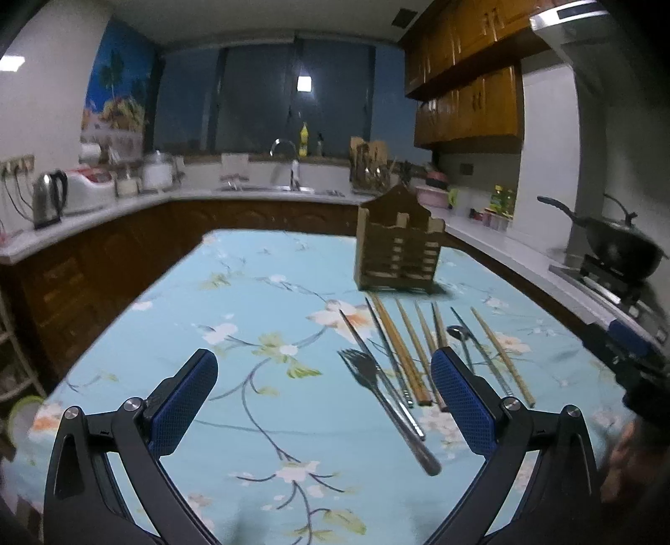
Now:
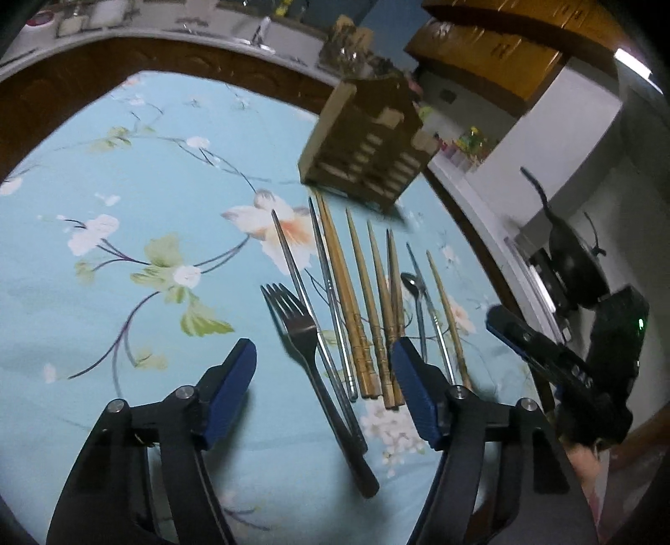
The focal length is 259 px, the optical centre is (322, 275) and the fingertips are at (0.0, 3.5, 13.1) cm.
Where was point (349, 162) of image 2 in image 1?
[390, 264]
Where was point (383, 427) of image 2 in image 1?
[439, 423]
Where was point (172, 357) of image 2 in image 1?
[281, 388]
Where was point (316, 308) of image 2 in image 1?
[378, 358]
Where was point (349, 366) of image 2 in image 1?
[406, 387]
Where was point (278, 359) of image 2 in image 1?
[353, 387]
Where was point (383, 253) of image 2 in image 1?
[428, 318]
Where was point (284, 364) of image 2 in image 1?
[357, 390]
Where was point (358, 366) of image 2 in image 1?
[413, 387]
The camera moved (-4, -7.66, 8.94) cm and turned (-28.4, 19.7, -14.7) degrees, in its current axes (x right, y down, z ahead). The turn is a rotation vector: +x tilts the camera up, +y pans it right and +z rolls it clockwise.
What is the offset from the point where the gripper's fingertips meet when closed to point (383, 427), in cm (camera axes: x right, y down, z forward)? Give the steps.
Same point in image 1: (439, 423)
Lens distortion: too large to triangulate
Depth ≈ 16.4 cm
Right of the camera ≈ 4.5 cm
Down from the camera ≈ 11.3 cm
From the fingertips = (right, down, depth) − fingertips = (4.5, 11.3, 16.4) − (0.0, 3.5, 13.1) = (4.5, 7.8, 3.3) cm
Between the fingers? no
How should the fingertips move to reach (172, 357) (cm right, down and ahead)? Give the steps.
Same point in image 1: (281, 388)
Lens distortion: large, but it mostly cancels out here
With the camera's turn undone = (281, 388) rotated by (28.4, -19.7, 14.7) degrees = (174, 232)
Parallax in y = 232 − 357 = -125 px
Pixels from centre = 232 − 275 = -43 px
Depth = (focal length × move down − pixels from centre × move ahead) ÷ parallax = (259 × (-7.66) − (-43) × 8.94) ÷ (-125) = (-1983.94 − (-384.42)) ÷ (-125) = -1599.52 ÷ (-125) = 12.8 cm
Right of the camera ≈ -8.8 cm
Down from the camera ≈ 4.8 cm
From the fingertips = (right, down, depth) − fingertips = (-8.8, 4.8, 12.8) − (0.0, 3.5, 13.1) = (-8.8, 1.3, -0.3) cm
Between the fingers? no
